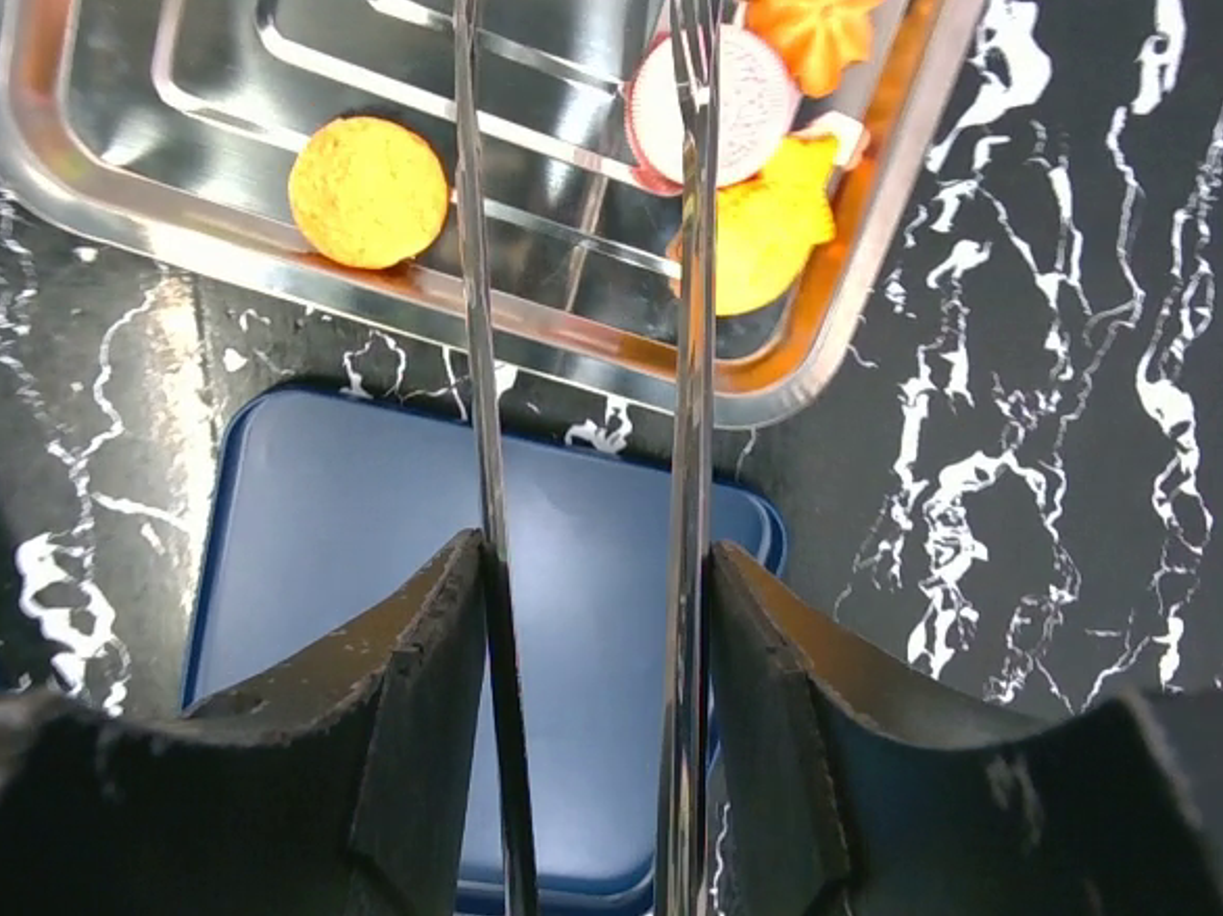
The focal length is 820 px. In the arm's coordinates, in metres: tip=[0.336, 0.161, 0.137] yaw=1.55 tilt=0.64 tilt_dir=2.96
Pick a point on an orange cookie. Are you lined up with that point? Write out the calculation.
Orange cookie: at (370, 195)
Going straight down, the gripper lands at: (557, 422)
Error right in the picture: about -0.052 m
Error up in the picture: about 0.070 m
Picture right, in the arm's axes = (cos(yaw), sin(yaw)) = (cos(1.55), sin(1.55)) = (0.021, 1.000)
Picture up, in the arm's axes = (-sin(yaw), cos(yaw)) = (-1.000, 0.021)
Move = error right * picture right + error up * picture up = -0.052 * (0.021, 1.000) + 0.070 * (-1.000, 0.021) = (-0.071, -0.051) m
New position = tip + move = (0.336, 0.161) + (-0.071, -0.051) = (0.265, 0.110) m
Distance to move = sqrt((-0.071)^2 + (-0.051)^2) = 0.087 m
Lined up (within 0.02 m)? 0.087 >= 0.02, so no
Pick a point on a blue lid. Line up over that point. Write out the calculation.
Blue lid: at (341, 491)
Going straight down, the gripper lands at: (557, 422)
Error right in the picture: about -0.071 m
Error up in the picture: about -0.020 m
Picture right, in the arm's axes = (cos(yaw), sin(yaw)) = (cos(1.55), sin(1.55)) = (0.021, 1.000)
Picture up, in the arm's axes = (-sin(yaw), cos(yaw)) = (-1.000, 0.021)
Move = error right * picture right + error up * picture up = -0.071 * (0.021, 1.000) + (-0.020) * (-1.000, 0.021) = (0.019, -0.071) m
New position = tip + move = (0.336, 0.161) + (0.019, -0.071) = (0.355, 0.090) m
Distance to move = sqrt(0.019^2 + (-0.071)^2) = 0.073 m
Lined up to begin with (within 0.02 m)? 0.073 >= 0.02, so no
